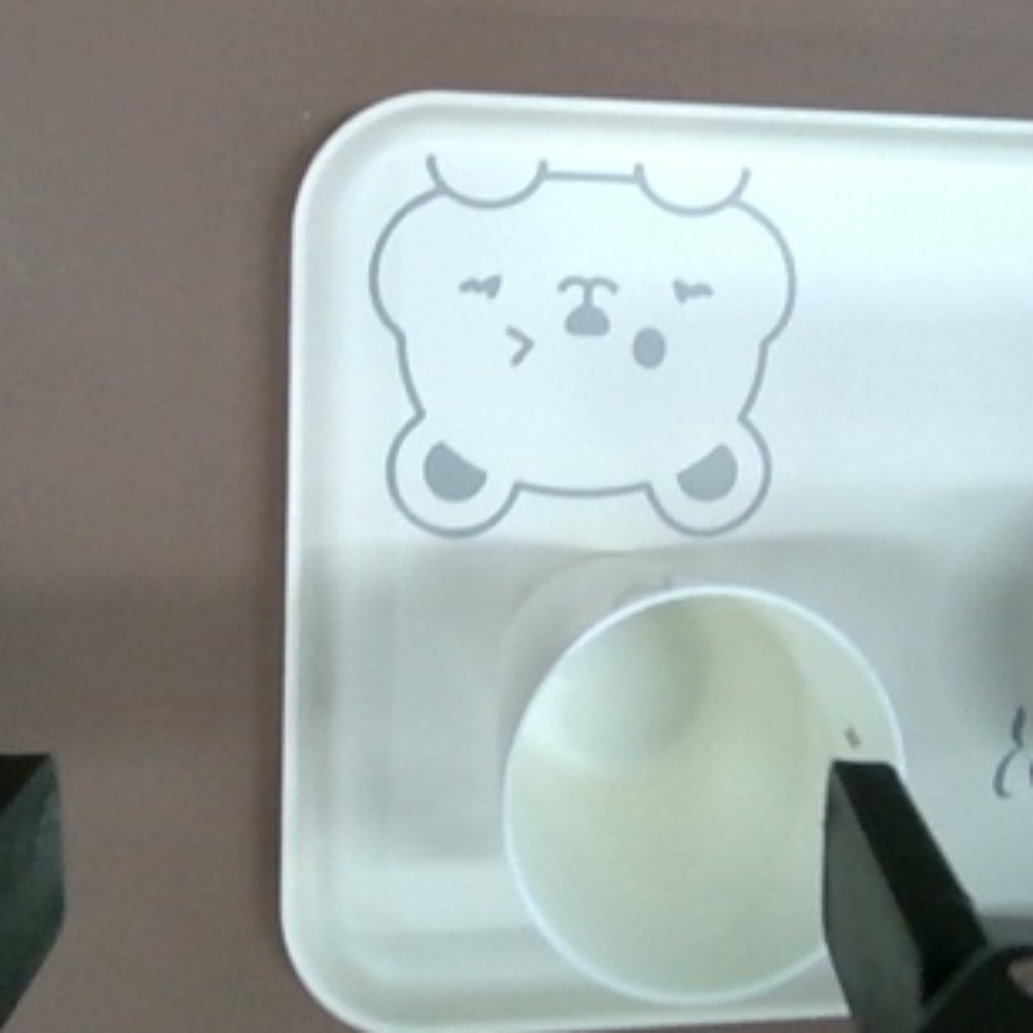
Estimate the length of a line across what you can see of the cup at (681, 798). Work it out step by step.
True span ≈ 9.4 cm
Endpoints: (634, 994), (732, 589)
Span in the image = sqrt((732 - 634)^2 + (994 - 589)^2) = 417 px
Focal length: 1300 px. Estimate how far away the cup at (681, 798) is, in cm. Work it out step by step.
Distance from the camera = focal length * true span / span in the image = 1300 * 9.4 / 417 = 29.3 cm
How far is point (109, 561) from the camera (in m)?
0.302
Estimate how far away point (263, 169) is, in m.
0.304
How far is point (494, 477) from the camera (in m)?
0.310
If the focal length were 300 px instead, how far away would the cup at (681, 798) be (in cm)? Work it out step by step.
Distance from the camera = focal length * true span / span in the image = 300 * 9.4 / 417 = 6.8 cm
